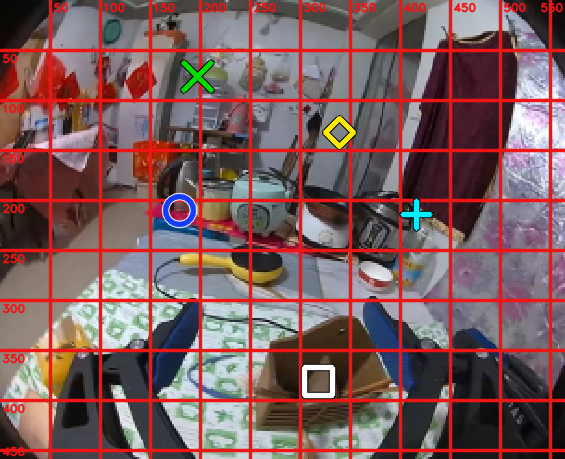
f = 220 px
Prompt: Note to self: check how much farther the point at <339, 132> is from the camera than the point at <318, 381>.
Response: Estimated 1667 millimetres.

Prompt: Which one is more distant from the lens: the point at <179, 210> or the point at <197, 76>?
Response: The point at <197, 76>, I'd say.

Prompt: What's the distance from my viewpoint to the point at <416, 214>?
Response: Estimated at 858 millimetres.

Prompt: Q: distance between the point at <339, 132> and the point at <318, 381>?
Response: About 2132 millimetres, straight-line.

